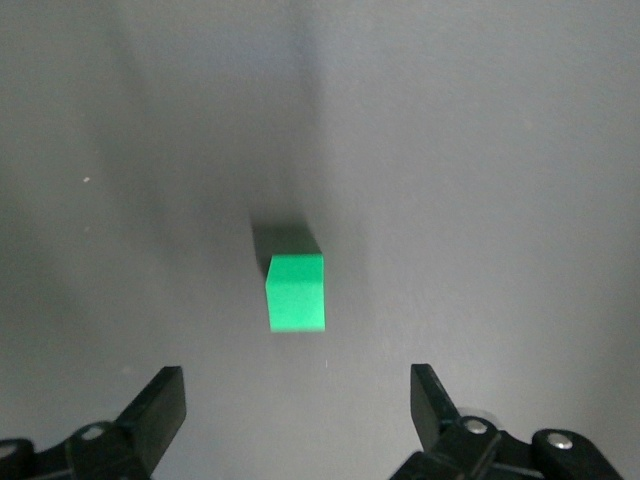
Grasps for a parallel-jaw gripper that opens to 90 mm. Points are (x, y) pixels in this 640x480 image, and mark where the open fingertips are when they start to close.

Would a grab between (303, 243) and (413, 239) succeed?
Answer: No

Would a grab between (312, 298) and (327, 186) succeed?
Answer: No

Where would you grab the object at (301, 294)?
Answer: [[256, 285], [340, 284]]

